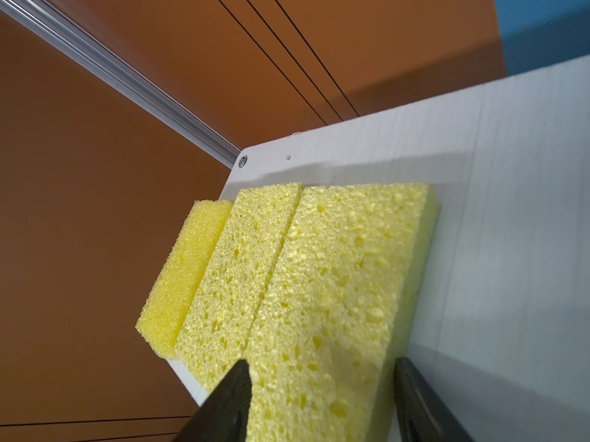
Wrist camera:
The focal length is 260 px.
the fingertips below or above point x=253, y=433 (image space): above
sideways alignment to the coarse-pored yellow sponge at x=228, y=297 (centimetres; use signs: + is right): -6
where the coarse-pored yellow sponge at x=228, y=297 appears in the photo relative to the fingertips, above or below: above
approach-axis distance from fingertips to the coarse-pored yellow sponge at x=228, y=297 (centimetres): 6
